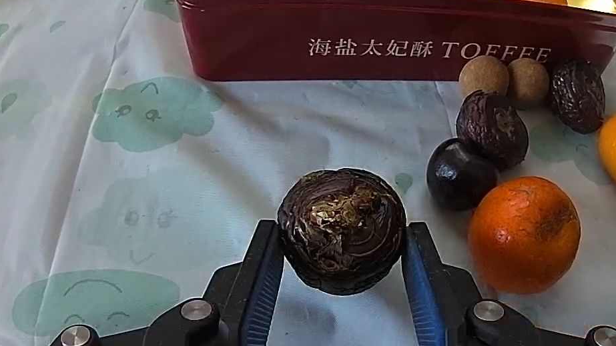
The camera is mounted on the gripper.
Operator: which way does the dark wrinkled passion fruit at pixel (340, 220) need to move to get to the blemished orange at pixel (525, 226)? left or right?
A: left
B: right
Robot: B
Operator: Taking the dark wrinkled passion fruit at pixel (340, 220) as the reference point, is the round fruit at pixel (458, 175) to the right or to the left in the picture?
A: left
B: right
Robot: B
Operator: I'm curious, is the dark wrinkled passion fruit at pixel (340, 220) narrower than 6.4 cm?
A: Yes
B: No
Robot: A
